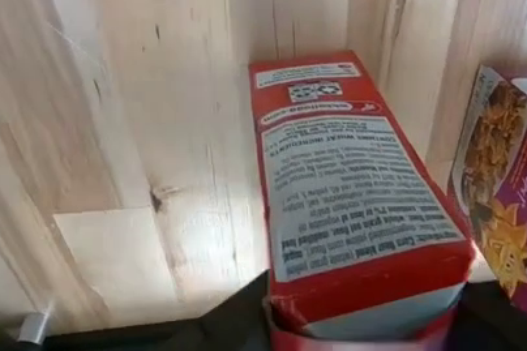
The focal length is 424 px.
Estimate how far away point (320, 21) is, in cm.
16.0
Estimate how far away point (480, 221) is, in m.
0.19
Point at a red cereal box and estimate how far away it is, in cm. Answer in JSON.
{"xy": [351, 187], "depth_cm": 8.9}
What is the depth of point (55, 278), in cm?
21.4
